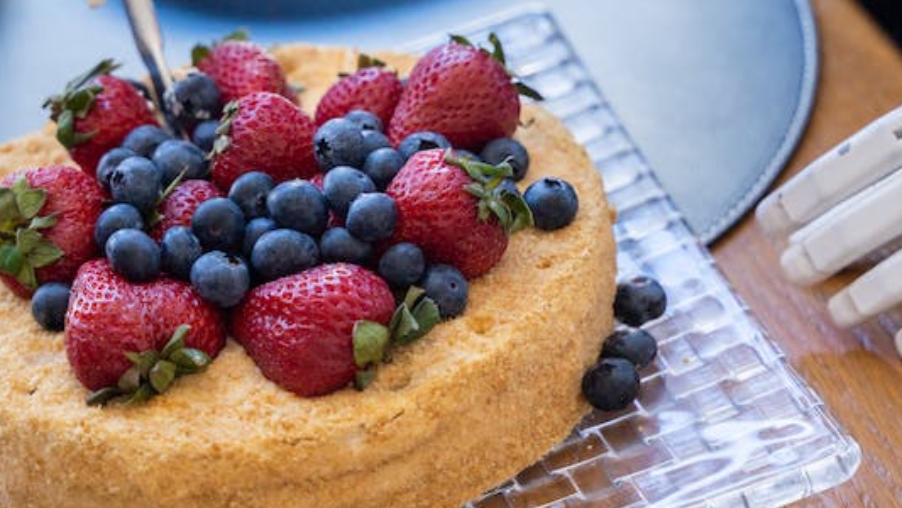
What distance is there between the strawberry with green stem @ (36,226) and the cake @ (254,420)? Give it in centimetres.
10cm
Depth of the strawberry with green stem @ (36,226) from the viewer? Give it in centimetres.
77cm
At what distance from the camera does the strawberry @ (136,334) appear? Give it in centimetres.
73cm
